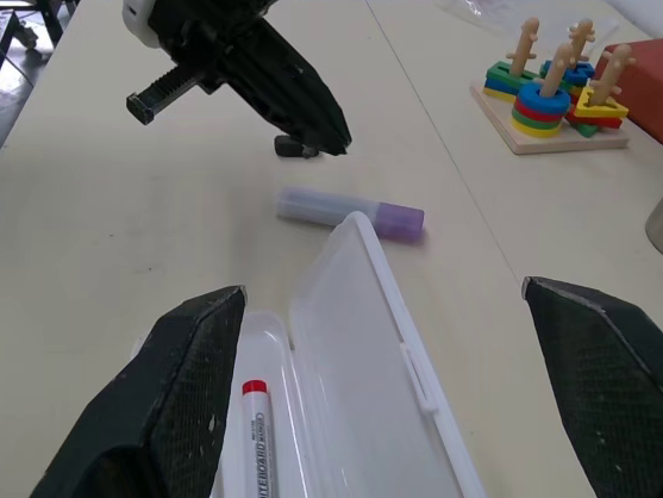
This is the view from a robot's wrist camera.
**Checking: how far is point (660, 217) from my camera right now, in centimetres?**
about 37.3 centimetres

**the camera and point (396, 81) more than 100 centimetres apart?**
no

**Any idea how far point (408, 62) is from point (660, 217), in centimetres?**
about 33.8 centimetres

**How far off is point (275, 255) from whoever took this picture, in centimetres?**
about 33.9 centimetres

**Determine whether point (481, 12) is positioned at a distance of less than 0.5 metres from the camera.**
no

